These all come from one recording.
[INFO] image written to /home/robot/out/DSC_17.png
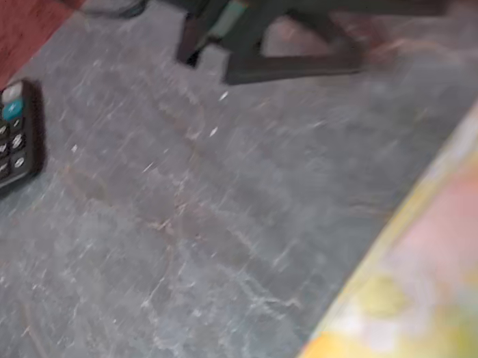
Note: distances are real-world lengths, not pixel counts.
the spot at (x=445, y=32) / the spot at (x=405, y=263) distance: 6.0 in.
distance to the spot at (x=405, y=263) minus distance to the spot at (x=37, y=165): -6.6 in.
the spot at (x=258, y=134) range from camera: 12.9 in.
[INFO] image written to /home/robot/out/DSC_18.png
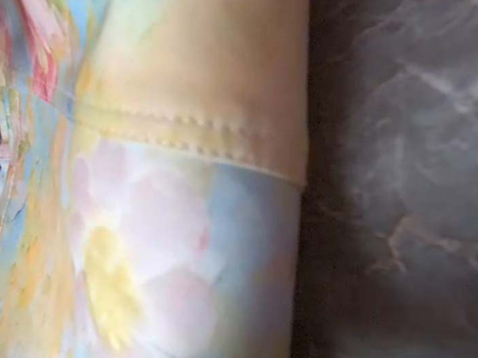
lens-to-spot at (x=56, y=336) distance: 5.6 in.
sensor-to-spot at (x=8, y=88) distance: 7.6 in.
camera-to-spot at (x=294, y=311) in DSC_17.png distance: 10.5 in.
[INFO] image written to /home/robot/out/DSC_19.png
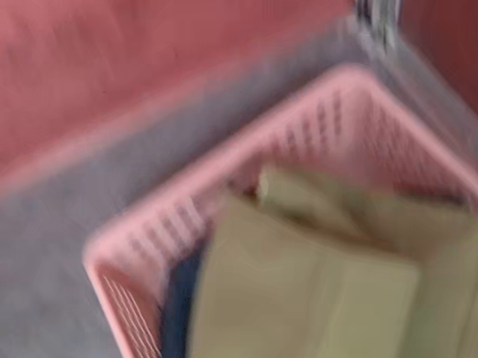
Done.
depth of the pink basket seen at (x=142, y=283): 15.2 in.
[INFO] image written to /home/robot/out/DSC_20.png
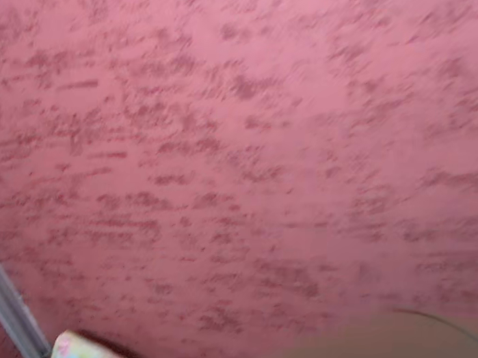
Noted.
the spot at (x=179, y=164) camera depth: 20.9 in.
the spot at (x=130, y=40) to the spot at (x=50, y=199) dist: 11.2 in.
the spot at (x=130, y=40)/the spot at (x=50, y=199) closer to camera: The spot at (x=130, y=40).
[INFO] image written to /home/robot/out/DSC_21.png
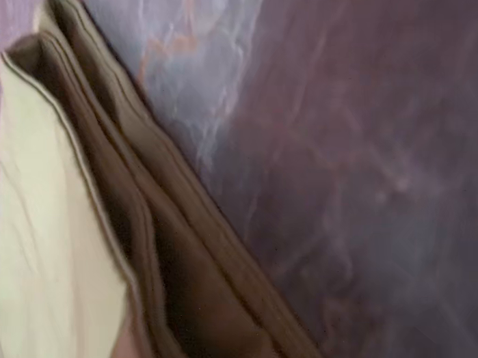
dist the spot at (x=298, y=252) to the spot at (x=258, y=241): 0.5 in.
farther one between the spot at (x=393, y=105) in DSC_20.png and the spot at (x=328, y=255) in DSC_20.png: The spot at (x=328, y=255) in DSC_20.png.
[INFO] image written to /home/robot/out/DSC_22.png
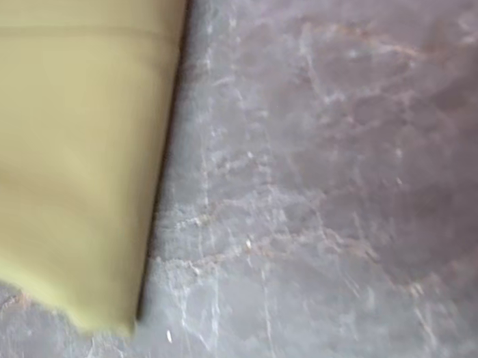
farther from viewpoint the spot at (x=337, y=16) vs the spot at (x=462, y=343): The spot at (x=337, y=16).
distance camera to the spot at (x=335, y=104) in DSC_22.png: 7.0 in.
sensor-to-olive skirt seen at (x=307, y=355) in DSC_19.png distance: 8.8 in.
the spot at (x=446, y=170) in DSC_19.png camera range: 13.7 in.
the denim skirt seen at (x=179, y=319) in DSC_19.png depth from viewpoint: 12.6 in.
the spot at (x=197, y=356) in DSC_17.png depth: 10.8 in.
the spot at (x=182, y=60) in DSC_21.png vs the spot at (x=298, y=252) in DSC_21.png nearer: The spot at (x=298, y=252) in DSC_21.png.
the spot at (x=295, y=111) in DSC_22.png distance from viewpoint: 7.3 in.
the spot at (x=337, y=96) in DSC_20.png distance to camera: 17.3 in.
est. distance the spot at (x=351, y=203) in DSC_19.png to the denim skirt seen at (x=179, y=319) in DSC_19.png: 5.4 in.
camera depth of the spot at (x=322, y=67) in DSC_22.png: 7.2 in.
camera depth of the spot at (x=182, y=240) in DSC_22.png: 8.0 in.
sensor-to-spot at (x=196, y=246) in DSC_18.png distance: 3.1 in.
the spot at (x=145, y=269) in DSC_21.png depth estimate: 4.2 in.
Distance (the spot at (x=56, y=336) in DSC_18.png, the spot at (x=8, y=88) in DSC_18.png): 4.2 in.
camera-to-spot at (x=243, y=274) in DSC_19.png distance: 10.9 in.
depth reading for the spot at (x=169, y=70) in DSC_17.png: 15.4 in.
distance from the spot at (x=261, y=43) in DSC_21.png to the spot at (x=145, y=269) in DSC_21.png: 2.1 in.
